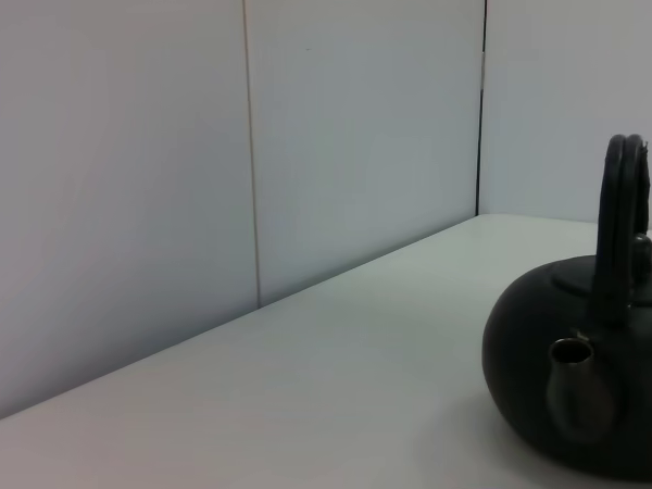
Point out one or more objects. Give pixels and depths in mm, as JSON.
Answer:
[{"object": "teapot", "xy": [596, 386], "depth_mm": 253}]

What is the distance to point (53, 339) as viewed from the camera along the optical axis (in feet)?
1.41

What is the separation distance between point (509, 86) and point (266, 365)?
0.53 metres

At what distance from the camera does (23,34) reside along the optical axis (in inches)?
15.09

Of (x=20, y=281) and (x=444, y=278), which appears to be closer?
(x=20, y=281)

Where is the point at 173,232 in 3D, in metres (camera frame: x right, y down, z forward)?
(-0.113, -0.009, 0.491)

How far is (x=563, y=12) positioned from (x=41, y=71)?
592mm

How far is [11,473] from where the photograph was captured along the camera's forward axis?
1.113ft

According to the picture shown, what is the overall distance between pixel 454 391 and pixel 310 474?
0.12m

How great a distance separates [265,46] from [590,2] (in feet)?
1.36

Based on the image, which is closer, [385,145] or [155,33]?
[155,33]

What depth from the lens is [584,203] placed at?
804mm

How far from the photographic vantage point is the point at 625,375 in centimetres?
27.8

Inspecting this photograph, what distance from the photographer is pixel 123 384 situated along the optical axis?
1.416 ft

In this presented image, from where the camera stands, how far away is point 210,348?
0.48 meters

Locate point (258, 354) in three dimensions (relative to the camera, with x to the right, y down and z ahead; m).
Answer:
(-0.048, 0.078, 0.468)

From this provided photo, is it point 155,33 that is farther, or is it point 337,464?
point 155,33

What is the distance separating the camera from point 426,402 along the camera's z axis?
0.39m
